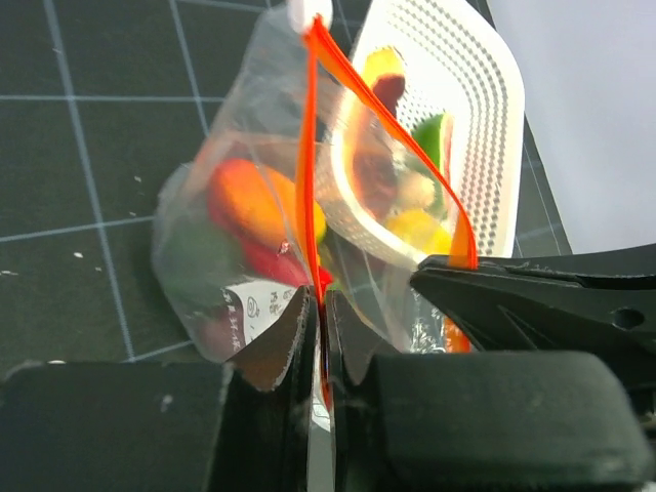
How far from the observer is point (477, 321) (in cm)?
17.4

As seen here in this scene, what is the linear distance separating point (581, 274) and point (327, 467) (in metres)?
0.30

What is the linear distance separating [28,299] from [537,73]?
31.33 inches

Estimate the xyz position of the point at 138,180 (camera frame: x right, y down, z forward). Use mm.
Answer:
(-159, -56, 335)

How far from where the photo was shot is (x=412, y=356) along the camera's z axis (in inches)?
1.37

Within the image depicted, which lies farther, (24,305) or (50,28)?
(50,28)

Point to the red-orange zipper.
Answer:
(310, 154)

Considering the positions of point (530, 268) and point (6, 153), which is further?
point (6, 153)

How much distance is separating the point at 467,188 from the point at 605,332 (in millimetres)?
411

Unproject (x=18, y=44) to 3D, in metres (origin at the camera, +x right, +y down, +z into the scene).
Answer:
(-0.242, -0.159, 0.311)

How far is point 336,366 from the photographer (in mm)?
79

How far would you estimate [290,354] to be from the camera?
0.08 meters

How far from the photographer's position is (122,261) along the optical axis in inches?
12.43

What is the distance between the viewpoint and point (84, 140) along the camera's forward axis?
0.32m

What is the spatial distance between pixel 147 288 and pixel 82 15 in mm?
241

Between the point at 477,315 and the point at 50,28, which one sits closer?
the point at 477,315

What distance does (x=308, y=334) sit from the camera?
0.349ft

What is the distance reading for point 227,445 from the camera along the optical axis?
0.120ft
